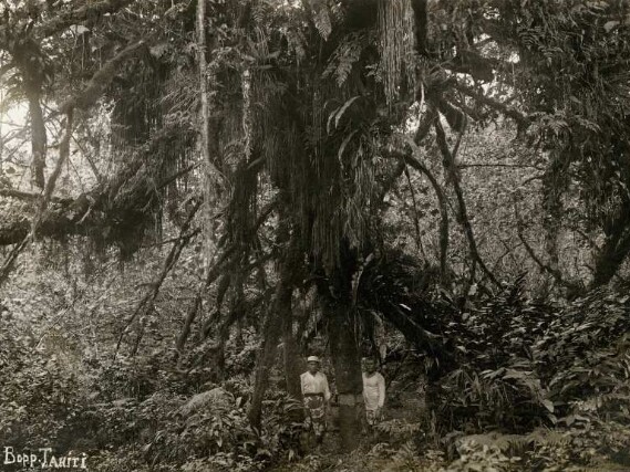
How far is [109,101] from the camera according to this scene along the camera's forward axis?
8094 mm

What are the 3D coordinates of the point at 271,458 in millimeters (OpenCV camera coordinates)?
(-490, 2527, 6905)

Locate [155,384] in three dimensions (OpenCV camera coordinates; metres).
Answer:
(-2.57, 2.40, 9.81)

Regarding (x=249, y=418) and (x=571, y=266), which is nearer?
(x=249, y=418)

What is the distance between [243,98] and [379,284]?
2.74m

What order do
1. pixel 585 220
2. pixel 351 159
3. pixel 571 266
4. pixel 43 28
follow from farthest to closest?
1. pixel 571 266
2. pixel 585 220
3. pixel 351 159
4. pixel 43 28

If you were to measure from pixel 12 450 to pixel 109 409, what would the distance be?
5.16ft

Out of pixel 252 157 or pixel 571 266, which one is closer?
pixel 252 157

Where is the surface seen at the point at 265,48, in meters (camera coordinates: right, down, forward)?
(-0.52, -1.95, 6.30)

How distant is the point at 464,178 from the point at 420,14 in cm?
723

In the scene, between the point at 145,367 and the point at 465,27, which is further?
the point at 145,367

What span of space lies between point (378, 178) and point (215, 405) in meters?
3.20

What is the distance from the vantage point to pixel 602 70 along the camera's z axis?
21.6ft

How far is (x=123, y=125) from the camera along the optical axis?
25.8 feet

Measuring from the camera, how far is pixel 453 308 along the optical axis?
7540 millimetres

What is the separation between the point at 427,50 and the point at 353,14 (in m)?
0.84

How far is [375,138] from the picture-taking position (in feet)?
21.5

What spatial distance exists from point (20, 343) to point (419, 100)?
7.88m

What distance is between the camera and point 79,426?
29.9 feet

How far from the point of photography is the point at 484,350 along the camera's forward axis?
23.1 feet

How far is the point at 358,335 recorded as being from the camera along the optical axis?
7.33 metres

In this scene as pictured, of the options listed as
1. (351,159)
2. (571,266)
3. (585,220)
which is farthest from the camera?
(571,266)

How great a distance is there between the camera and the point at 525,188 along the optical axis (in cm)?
1171
